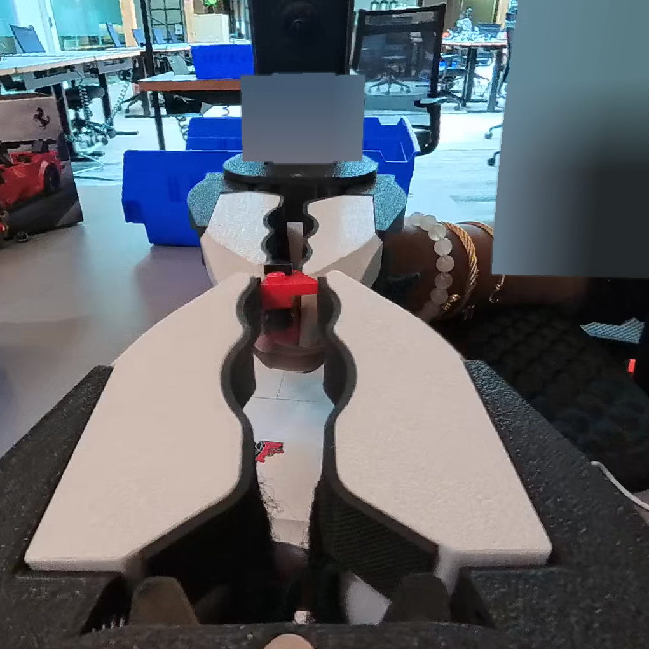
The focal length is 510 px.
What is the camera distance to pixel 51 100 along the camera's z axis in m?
0.54

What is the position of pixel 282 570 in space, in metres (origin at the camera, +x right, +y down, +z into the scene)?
(-0.019, 0.100, 0.210)

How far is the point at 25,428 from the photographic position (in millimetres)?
284

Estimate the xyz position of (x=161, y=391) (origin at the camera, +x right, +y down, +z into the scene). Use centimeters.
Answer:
(-2.9, 1.2, 8.8)

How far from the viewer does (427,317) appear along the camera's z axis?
13.13 inches

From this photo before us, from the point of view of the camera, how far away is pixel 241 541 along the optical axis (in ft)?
0.24

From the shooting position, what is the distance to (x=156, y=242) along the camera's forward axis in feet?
1.75

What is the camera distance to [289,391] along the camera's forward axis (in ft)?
1.04

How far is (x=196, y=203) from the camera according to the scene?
0.20 meters

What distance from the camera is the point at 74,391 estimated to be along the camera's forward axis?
0.09m

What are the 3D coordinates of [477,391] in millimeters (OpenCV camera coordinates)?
(26, 11, 90)

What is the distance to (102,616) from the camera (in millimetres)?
59
